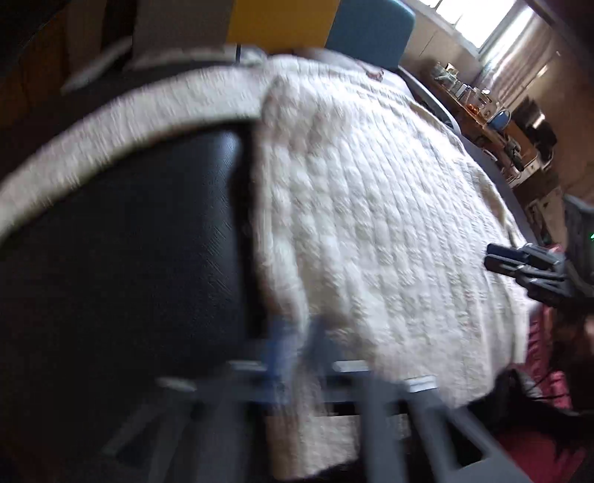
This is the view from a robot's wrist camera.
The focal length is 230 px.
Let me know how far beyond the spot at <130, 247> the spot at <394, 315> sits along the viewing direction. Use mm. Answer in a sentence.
The spot at <394, 315> is 32 millimeters farther back.
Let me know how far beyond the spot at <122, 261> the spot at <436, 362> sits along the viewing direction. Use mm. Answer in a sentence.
The spot at <436, 362> is 29 millimeters farther back.
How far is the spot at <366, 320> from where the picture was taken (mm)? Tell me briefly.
Looks like 142 millimeters.
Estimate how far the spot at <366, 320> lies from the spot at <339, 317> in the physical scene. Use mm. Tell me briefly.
About 19 millimeters apart.
